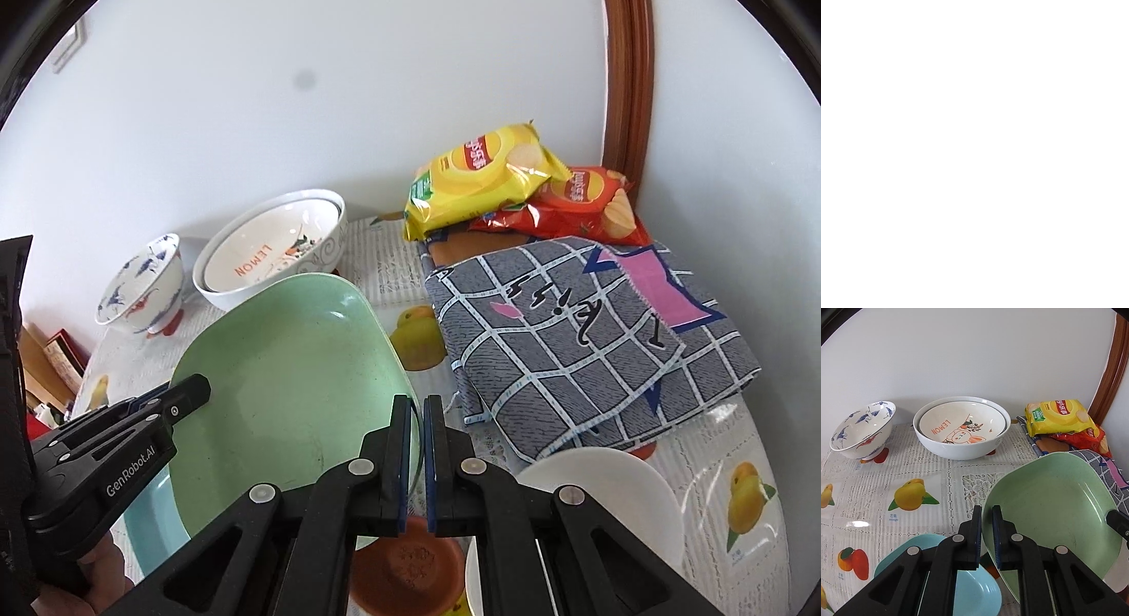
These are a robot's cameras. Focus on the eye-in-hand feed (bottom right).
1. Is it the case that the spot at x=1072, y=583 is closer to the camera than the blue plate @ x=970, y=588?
Yes
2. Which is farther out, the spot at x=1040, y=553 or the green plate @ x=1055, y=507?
I think the green plate @ x=1055, y=507.
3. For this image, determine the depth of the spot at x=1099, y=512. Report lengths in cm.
Its depth is about 11.8 centimeters.
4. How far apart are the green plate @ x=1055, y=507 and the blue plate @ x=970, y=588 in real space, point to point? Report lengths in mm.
My estimate is 142 millimeters.
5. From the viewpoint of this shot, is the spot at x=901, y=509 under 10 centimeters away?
No
